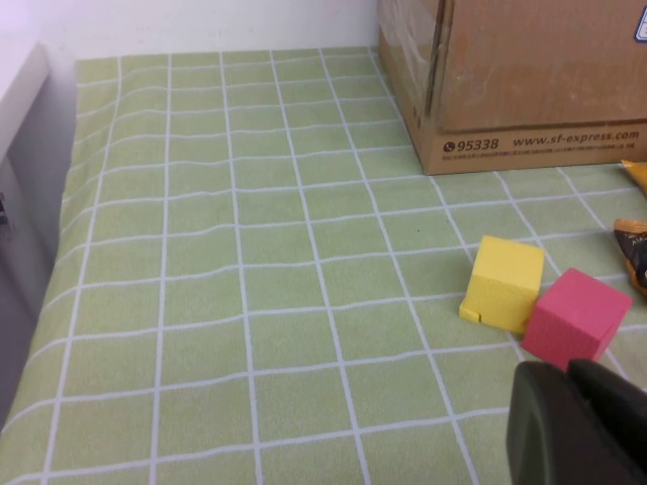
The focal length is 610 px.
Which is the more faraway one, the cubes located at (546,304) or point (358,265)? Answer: Point (358,265).
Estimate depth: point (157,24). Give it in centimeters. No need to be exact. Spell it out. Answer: Sixty-two centimetres.
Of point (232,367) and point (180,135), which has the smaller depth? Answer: Point (232,367).
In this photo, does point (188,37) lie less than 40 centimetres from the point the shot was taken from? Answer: No.
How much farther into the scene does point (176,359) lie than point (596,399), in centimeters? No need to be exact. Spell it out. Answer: Twenty-five centimetres.
